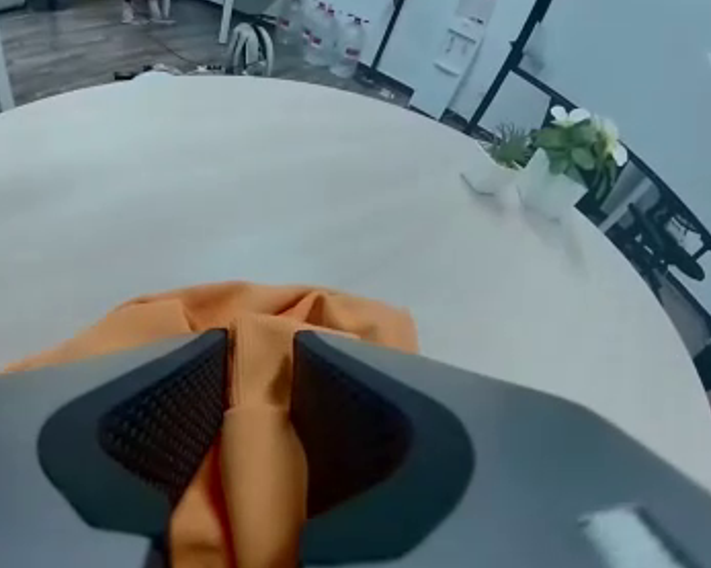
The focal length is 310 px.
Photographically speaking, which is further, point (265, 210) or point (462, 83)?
point (462, 83)

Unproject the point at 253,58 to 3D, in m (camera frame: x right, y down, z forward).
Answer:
(-0.575, -1.363, 1.482)

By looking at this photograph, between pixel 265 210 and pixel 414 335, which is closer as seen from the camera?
pixel 414 335

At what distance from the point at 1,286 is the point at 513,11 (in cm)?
292.4

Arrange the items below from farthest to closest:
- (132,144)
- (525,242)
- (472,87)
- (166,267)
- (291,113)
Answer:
1. (472,87)
2. (525,242)
3. (291,113)
4. (132,144)
5. (166,267)

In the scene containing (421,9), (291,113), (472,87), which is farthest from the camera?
(472,87)

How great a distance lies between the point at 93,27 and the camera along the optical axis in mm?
1344

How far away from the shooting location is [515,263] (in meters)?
0.325

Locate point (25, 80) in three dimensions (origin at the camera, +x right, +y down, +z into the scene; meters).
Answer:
(-1.872, -1.046, 0.857)

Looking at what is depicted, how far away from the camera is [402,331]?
0.193m

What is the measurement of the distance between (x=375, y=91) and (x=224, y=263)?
2.682 metres

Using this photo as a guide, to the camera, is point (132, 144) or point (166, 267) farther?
point (132, 144)

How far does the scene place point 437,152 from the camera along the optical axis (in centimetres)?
40.2

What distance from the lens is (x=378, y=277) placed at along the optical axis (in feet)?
0.776

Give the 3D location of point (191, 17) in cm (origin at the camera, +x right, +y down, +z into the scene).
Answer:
(-153.9, -262.3, 202.6)

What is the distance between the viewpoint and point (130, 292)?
0.148 m

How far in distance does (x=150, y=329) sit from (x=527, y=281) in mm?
325

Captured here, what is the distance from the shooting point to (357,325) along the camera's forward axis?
0.178 meters

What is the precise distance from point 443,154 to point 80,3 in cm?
400.6

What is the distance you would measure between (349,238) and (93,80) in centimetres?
203.0

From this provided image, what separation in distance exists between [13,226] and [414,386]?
0.234 metres

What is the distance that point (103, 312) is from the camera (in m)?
0.136

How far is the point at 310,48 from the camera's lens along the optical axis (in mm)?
2202
